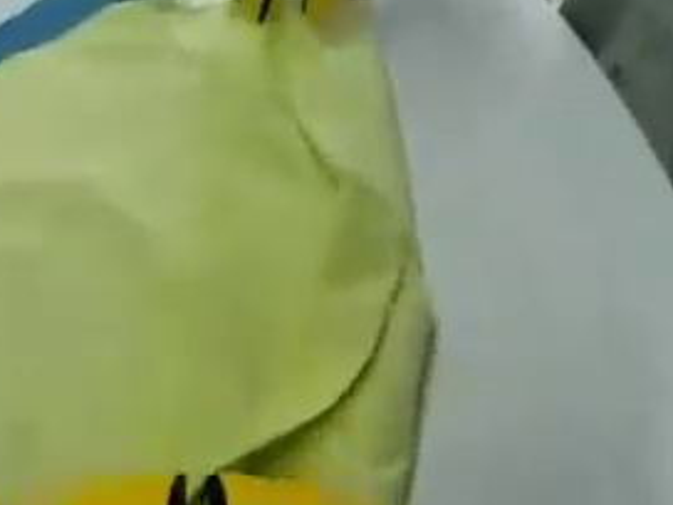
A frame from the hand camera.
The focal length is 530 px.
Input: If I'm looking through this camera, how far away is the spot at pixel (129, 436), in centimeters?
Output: Estimated at 13.5 cm.
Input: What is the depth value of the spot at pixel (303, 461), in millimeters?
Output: Its depth is about 134 mm.
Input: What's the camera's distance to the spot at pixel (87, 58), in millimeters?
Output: Roughly 267 mm from the viewpoint.
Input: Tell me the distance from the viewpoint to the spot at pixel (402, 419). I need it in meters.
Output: I'd estimate 0.143 m.
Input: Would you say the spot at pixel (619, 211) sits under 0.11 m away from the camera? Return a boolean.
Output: false
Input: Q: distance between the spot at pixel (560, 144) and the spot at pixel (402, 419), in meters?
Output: I get 0.151 m.
